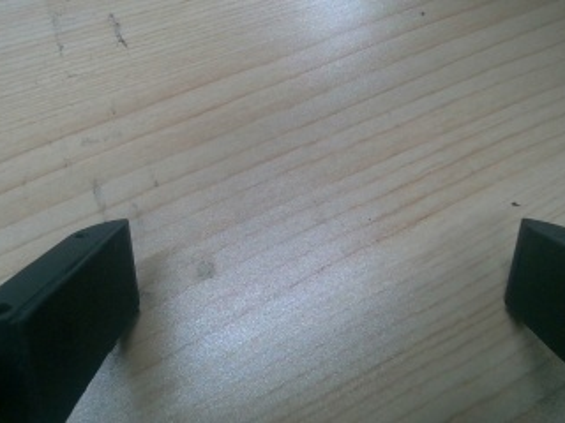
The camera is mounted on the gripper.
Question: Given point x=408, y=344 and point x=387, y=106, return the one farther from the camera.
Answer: Point x=387, y=106

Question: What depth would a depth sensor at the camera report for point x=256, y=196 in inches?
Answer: 4.4 in

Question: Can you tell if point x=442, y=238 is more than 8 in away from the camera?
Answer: No

